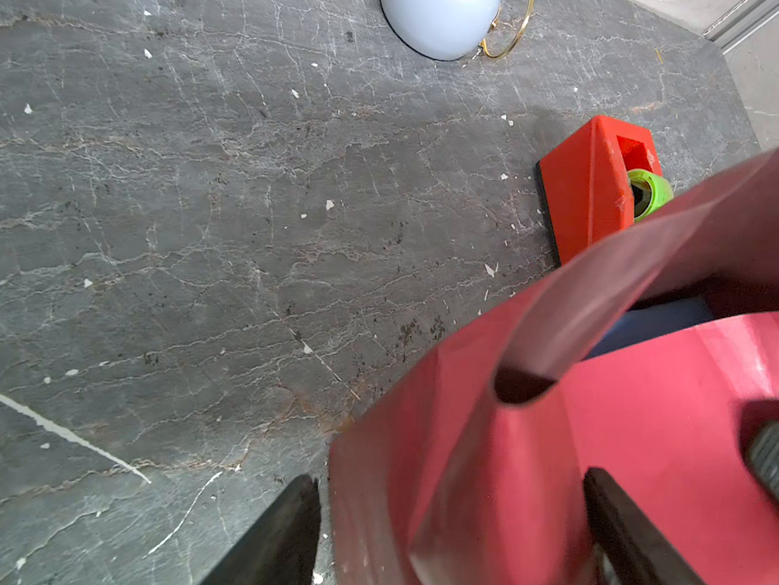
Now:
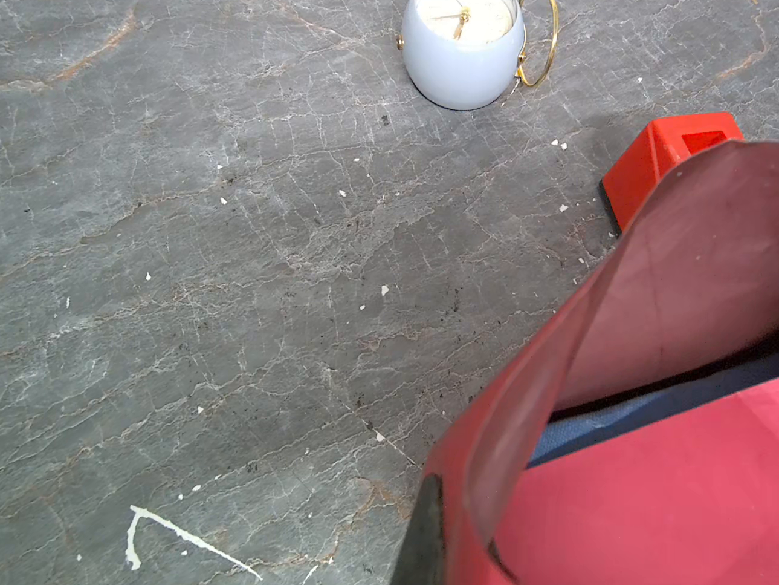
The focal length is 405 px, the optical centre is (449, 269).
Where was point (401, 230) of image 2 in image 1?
[353, 151]
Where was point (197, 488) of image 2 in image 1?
[72, 373]
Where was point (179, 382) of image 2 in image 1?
[60, 245]
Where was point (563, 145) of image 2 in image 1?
[510, 122]
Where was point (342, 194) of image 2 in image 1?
[294, 94]
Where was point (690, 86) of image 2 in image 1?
[610, 109]
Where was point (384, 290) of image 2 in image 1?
[328, 205]
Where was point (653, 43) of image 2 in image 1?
[589, 63]
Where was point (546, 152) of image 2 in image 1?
[495, 123]
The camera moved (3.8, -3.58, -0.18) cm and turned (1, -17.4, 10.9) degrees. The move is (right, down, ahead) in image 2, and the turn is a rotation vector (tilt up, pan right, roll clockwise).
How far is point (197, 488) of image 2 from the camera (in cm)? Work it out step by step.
In image 1: (72, 373)
Lens distortion: small, but non-square pixels can throw off triangulation
Depth by eye ≈ 19.7 cm
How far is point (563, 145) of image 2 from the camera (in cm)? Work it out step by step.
In image 1: (510, 122)
Lens distortion: small, but non-square pixels can throw off triangulation
Depth by eye ≈ 31.0 cm
